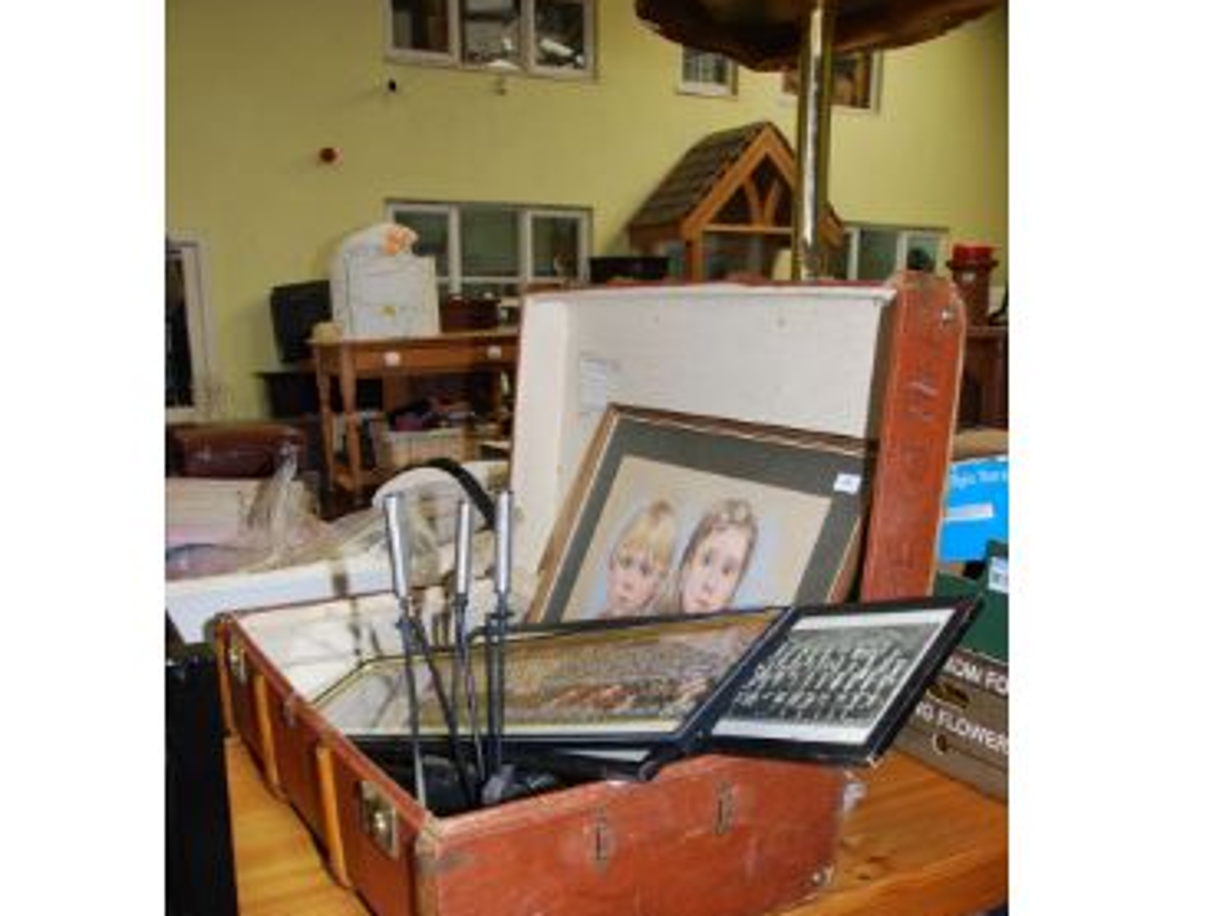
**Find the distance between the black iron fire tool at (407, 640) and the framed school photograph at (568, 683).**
0.2 meters

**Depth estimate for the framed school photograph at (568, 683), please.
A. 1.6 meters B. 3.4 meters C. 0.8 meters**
A.

